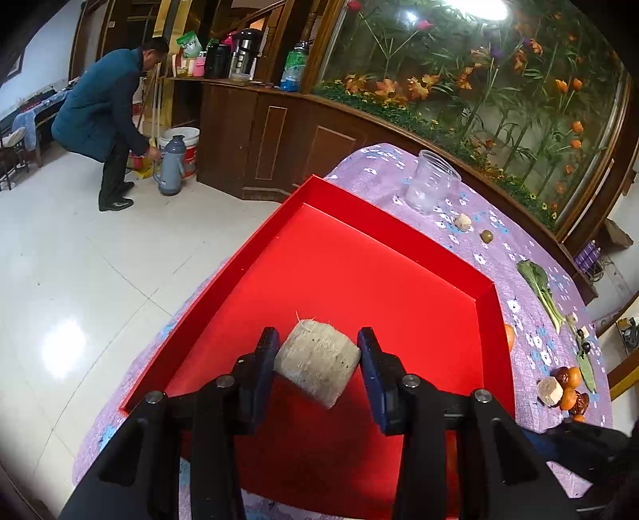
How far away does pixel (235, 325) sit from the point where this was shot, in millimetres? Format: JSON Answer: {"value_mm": 139}
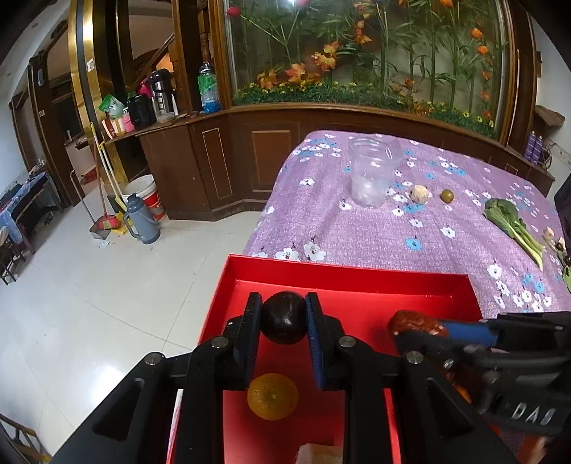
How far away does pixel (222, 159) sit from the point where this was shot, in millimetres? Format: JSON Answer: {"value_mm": 1316}
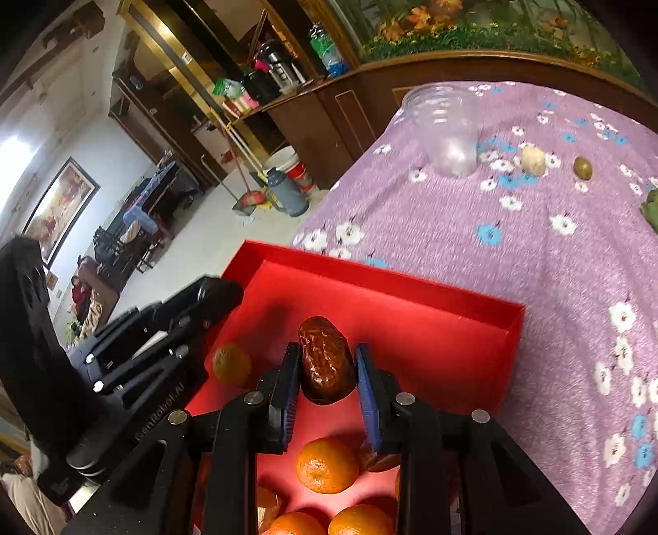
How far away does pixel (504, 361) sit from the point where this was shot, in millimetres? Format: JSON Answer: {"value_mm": 111}
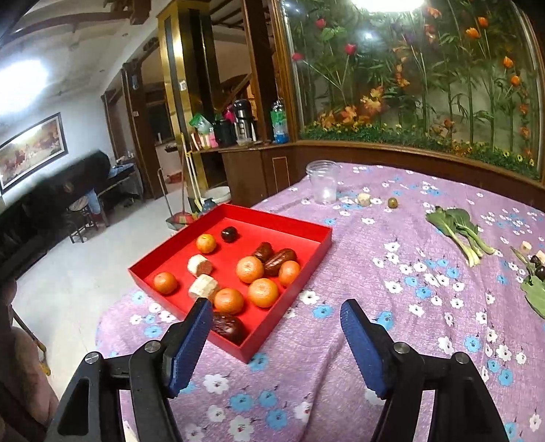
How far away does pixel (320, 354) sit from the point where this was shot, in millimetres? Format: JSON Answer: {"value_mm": 189}
